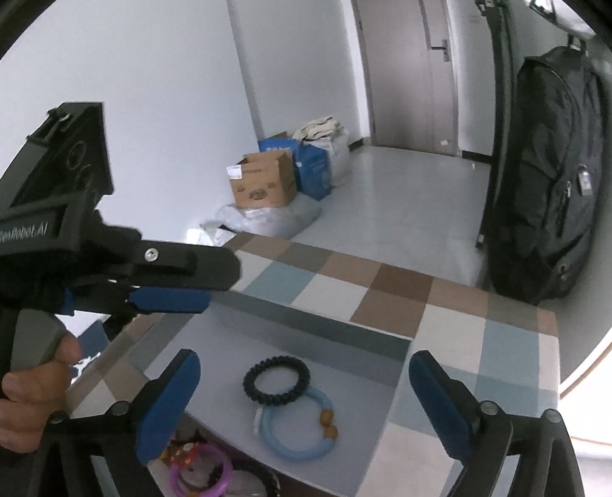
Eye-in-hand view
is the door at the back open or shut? the door at the back is shut.
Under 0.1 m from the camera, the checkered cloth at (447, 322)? no
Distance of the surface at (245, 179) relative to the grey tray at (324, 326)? 1.062 m
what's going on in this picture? a hand-held gripper is positioned over a table with a checkered cover, where a shallow grey box holds a couple of hair ties, with a hallway-like room and a door behind.
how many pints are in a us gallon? there are 8 pints in a us gallon.
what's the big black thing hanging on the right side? it's a black backpack.
